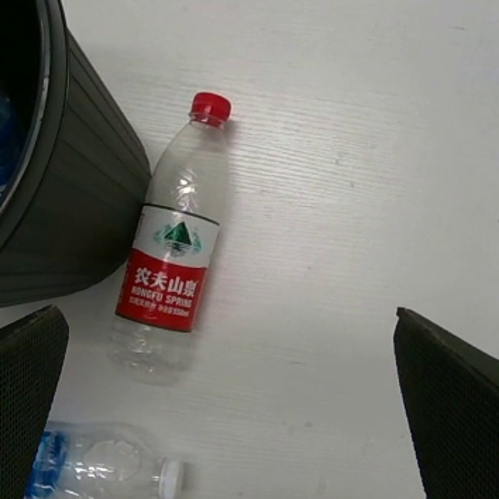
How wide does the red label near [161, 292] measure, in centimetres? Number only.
5.8
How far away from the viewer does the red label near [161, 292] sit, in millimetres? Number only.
417
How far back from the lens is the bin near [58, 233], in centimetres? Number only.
29.4
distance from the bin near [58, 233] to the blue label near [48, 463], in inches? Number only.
9.0
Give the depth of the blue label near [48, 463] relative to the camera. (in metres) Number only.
0.430
